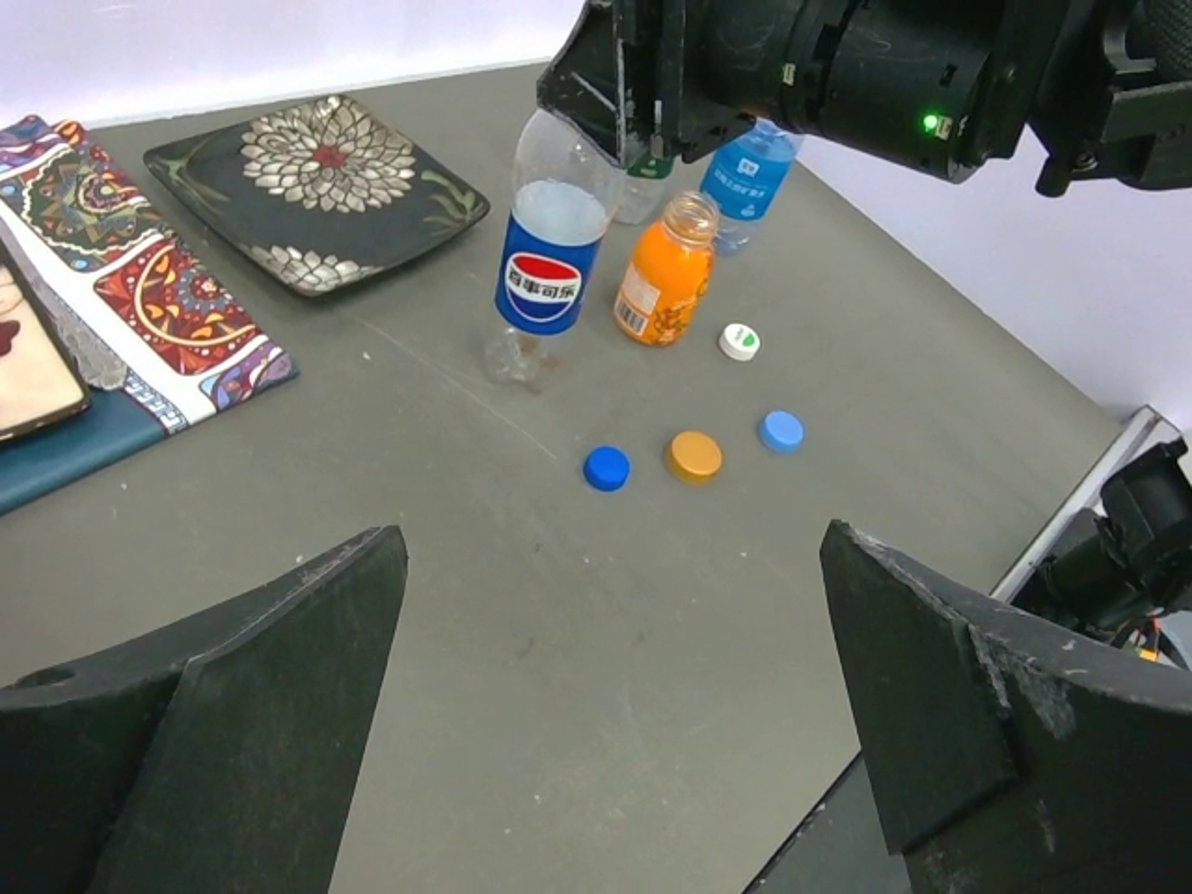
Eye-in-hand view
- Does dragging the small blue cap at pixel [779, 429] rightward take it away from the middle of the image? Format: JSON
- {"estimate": "yes"}
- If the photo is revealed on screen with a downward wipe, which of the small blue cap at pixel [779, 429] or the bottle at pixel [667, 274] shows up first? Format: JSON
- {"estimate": "the bottle"}
